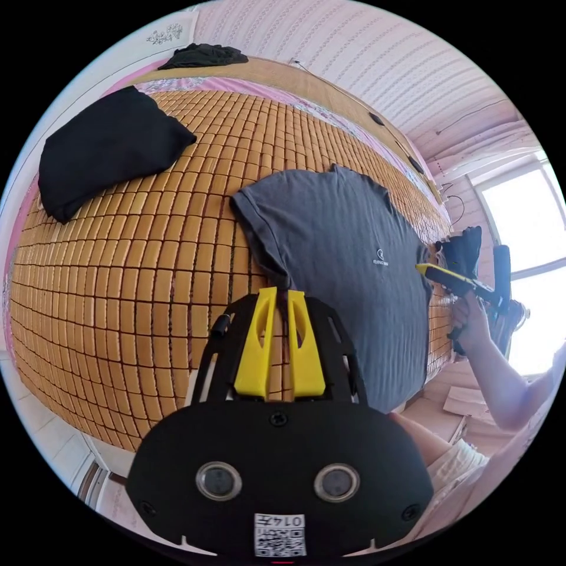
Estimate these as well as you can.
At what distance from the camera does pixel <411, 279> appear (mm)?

459 mm

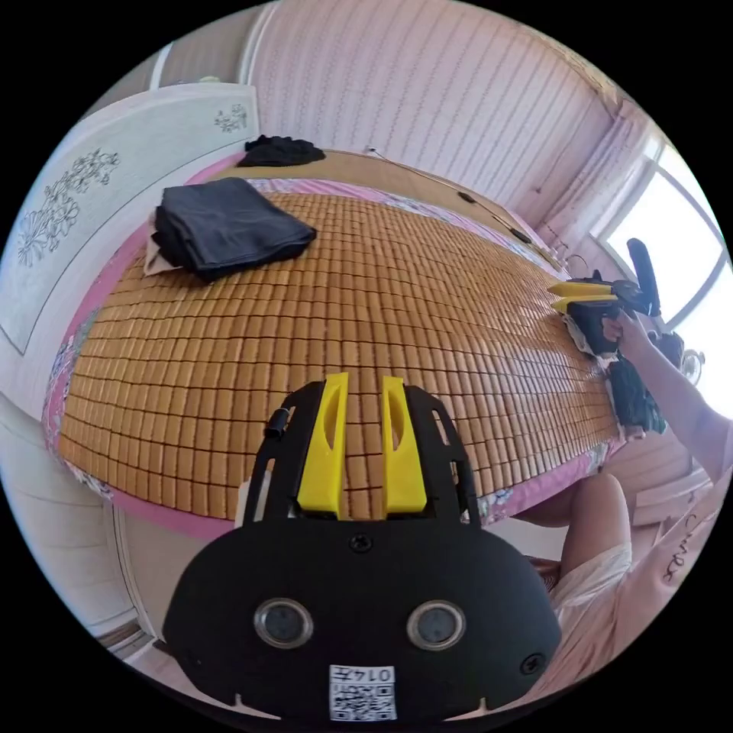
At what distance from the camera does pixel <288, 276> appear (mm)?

404 mm

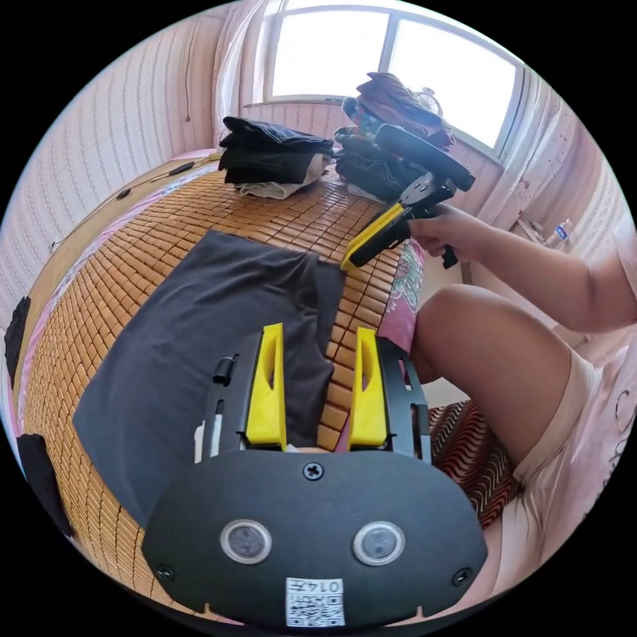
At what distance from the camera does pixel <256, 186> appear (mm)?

506 mm

